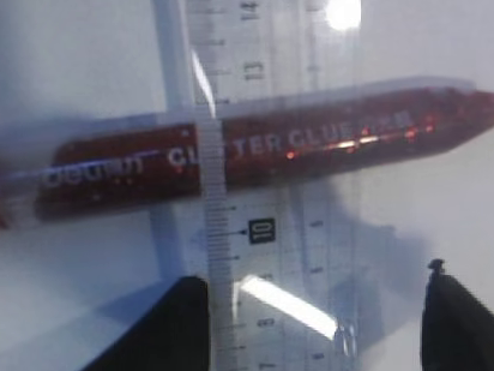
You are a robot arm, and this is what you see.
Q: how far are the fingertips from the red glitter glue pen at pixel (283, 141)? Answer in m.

roughly 0.039 meters

